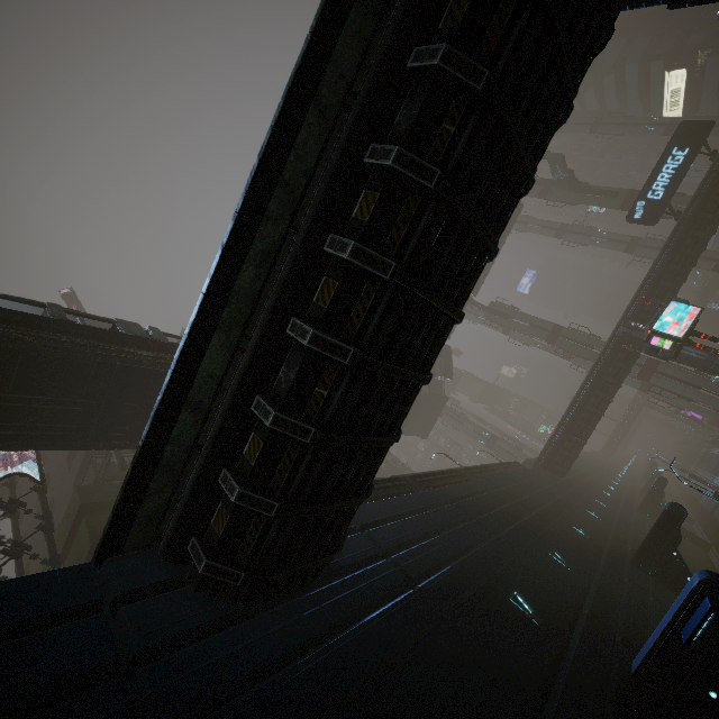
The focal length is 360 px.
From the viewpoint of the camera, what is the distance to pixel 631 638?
35.9 ft

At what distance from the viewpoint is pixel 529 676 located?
7.90 metres

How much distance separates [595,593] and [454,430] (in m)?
65.9

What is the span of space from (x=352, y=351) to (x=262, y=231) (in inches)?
90.4

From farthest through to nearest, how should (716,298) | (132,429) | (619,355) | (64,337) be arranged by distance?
(716,298) → (619,355) → (132,429) → (64,337)

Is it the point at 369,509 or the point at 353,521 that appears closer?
the point at 353,521

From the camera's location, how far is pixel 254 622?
5.93 meters

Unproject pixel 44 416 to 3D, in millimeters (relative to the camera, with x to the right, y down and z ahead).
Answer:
(-12580, 2265, 14352)

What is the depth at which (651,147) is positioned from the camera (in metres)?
70.8

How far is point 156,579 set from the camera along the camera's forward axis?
587cm

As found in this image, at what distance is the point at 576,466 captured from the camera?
3909 centimetres

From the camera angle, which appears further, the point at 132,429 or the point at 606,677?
the point at 132,429

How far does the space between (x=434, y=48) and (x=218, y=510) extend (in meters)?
7.34

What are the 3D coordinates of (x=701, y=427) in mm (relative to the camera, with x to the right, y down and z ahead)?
(61019, 12124, 64125)

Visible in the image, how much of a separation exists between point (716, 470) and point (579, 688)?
5131 centimetres

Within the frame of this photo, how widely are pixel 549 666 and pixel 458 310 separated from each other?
8.82 m

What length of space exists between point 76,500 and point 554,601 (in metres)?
23.3

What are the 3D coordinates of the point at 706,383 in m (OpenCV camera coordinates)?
(30.67, 2.14, 31.81)

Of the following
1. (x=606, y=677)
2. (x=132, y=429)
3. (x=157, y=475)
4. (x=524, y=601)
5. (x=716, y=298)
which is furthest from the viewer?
(x=716, y=298)

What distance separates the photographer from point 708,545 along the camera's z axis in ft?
92.8

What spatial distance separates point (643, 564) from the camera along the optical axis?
17.0 m

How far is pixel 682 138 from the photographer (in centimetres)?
2570

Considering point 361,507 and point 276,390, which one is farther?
point 361,507
